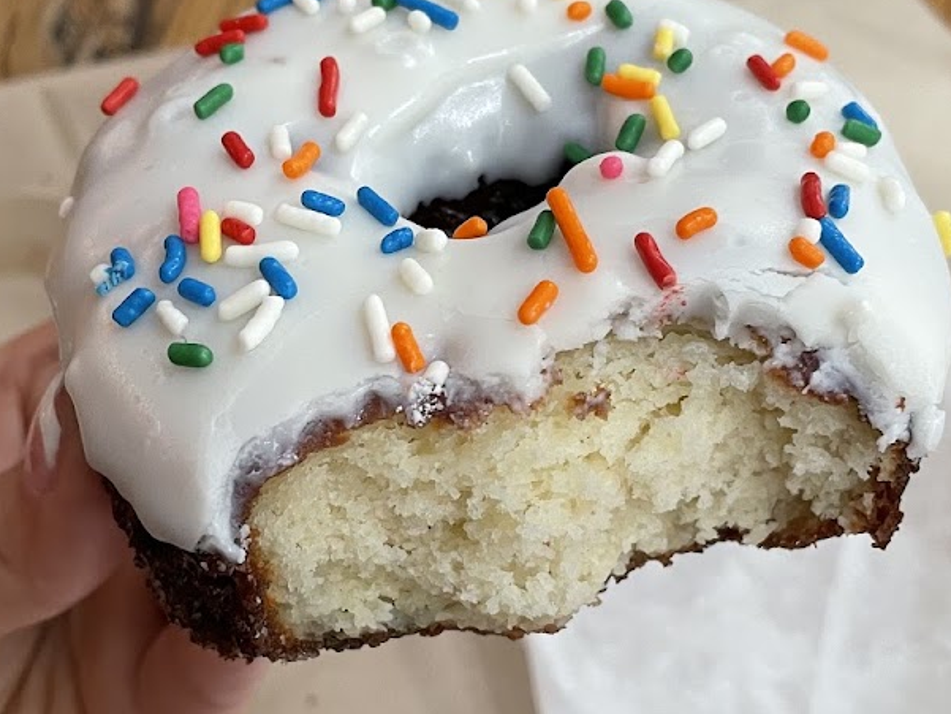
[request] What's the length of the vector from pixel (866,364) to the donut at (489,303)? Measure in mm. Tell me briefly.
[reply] About 38 millimeters, straight-line.
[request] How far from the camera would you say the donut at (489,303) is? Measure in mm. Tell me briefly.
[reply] That's 232 millimeters.
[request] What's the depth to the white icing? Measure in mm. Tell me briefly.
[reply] Around 234 millimeters.
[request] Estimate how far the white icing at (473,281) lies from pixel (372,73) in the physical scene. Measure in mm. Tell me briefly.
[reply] approx 31 millimeters
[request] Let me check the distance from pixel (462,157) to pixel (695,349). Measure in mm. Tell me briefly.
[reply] 35 millimeters or so.
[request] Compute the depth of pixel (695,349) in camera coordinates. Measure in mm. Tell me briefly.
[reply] Pixel (695,349) sits about 239 millimeters away.
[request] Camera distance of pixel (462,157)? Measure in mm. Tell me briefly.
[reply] Around 256 millimeters.
